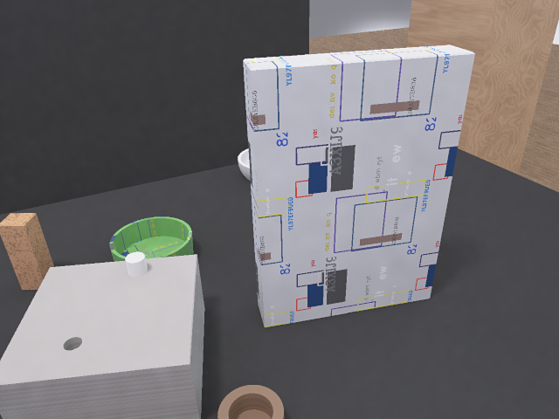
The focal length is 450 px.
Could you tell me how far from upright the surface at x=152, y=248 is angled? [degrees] 90°
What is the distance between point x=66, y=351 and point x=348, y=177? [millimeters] 158 mm
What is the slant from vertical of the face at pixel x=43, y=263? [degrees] 0°
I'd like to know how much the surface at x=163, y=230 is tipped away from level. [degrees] 87°
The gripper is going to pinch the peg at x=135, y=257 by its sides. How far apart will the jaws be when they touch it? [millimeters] 10 mm
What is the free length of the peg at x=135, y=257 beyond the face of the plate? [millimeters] 10 mm
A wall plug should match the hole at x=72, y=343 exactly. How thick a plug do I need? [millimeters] 8 mm
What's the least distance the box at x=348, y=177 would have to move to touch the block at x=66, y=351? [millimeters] 34 mm
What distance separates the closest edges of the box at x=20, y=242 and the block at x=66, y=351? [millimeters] 41 mm
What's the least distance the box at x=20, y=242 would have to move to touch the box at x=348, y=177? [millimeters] 146 mm
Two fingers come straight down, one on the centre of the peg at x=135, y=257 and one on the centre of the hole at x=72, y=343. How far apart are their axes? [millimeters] 56 mm
